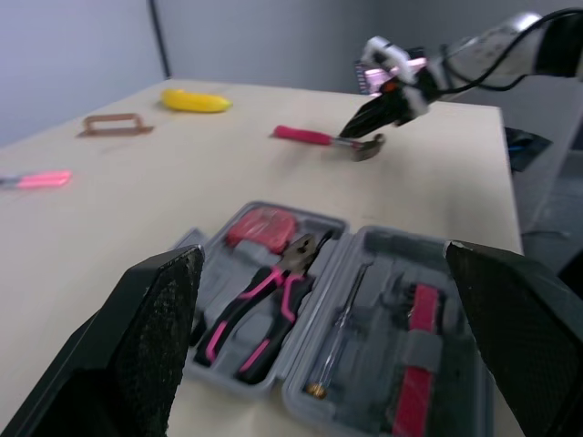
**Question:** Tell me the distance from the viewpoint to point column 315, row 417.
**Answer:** 20.0 cm

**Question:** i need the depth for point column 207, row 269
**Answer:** 31.0 cm

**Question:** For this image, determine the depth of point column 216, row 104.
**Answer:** 64.9 cm

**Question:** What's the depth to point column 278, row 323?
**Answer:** 25.6 cm

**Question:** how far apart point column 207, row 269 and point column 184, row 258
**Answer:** 22.8 cm

